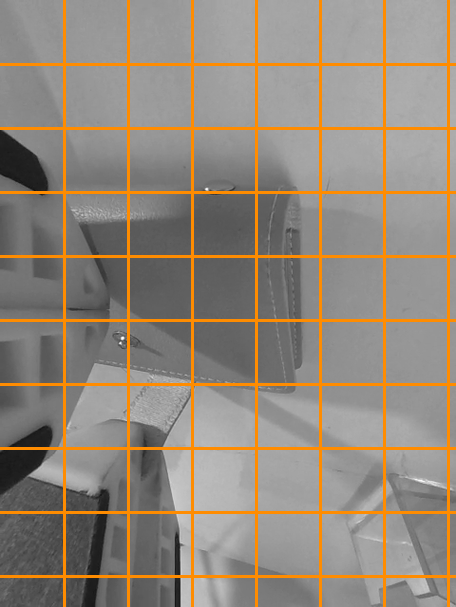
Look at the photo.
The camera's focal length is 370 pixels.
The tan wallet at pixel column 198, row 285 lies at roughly 0.092 metres from the camera.
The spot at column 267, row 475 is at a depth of 0.237 metres.
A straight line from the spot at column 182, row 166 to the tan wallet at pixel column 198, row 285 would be 0.029 metres long.
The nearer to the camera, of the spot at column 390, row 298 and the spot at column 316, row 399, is the spot at column 390, row 298.
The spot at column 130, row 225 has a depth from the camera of 0.083 metres.
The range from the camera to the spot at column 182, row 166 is 0.089 metres.
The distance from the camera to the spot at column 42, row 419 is 0.061 metres.
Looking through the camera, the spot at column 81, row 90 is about 0.081 metres away.
